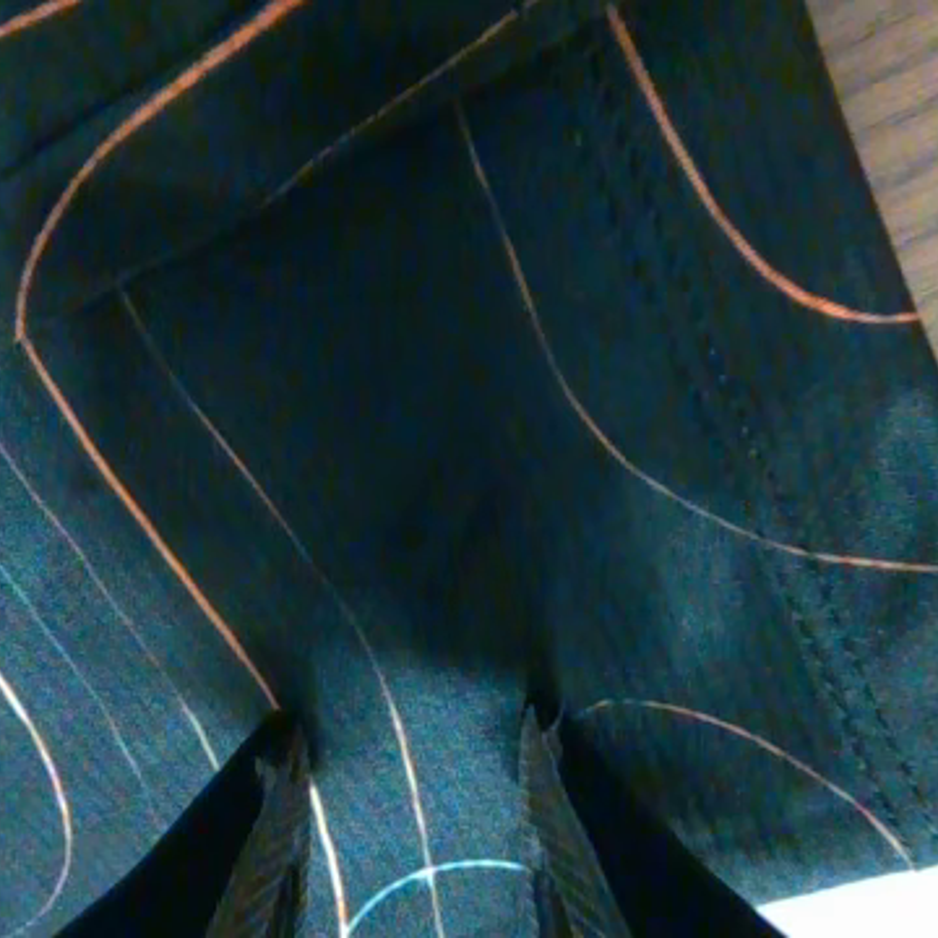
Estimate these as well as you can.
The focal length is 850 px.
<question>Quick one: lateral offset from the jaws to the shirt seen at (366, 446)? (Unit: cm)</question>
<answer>Left by 0.4 centimetres.</answer>
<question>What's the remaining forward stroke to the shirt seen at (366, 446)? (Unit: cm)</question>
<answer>0.5 centimetres.</answer>
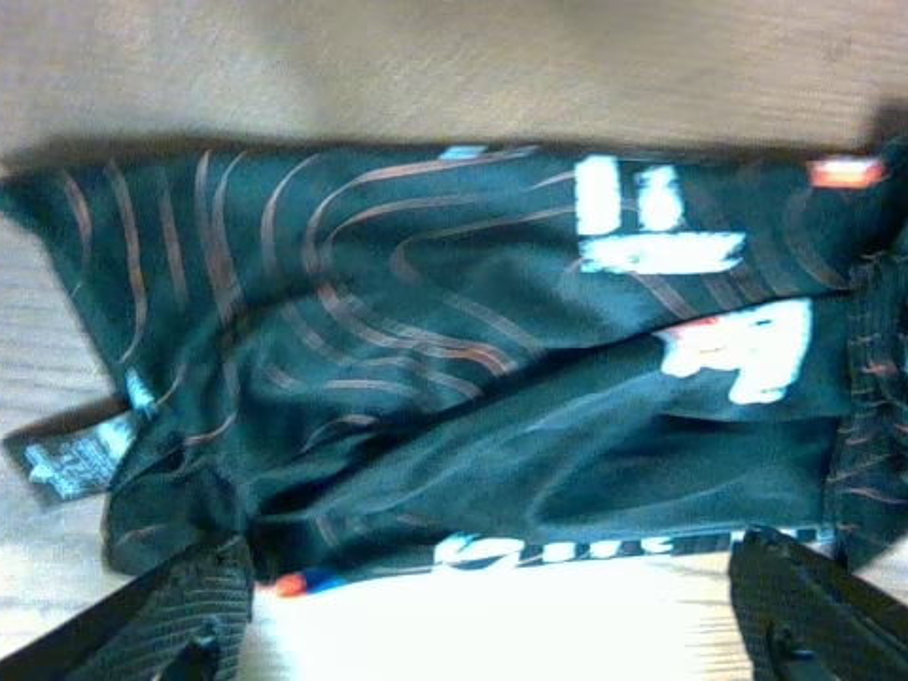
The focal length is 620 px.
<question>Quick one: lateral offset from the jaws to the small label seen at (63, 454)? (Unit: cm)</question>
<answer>Left by 14.6 centimetres.</answer>
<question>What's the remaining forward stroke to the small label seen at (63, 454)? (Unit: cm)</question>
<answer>9.9 centimetres.</answer>
